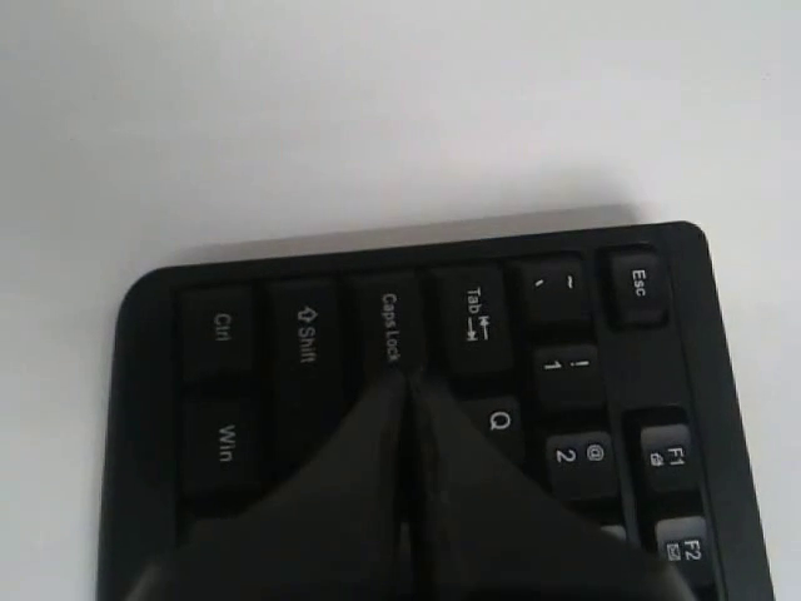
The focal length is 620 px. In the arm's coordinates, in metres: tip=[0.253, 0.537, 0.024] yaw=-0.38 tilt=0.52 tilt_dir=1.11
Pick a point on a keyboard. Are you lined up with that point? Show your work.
Keyboard: at (577, 343)
Where the gripper would land: (397, 433)
Gap right in the image ≈ 0.039 m
Gap up in the image ≈ 0.022 m
Image right, in the arm's axes = (cos(yaw), sin(yaw)) = (cos(-0.38), sin(-0.38)) = (0.929, -0.371)
Image up, in the arm's axes = (-sin(yaw), cos(yaw)) = (0.371, 0.929)
Move = gap right × image right + gap up × image up = 0.039 × (0.929, -0.371) + 0.022 × (0.371, 0.929) = (0.044, 0.006) m
Target = tip + move = (0.253, 0.537) + (0.044, 0.006) = (0.297, 0.543) m
Length of the move = √(0.044² + 0.006²) = 0.044 m
Lined up (within 0.02 m)? 0.044 ≥ 0.02, so no
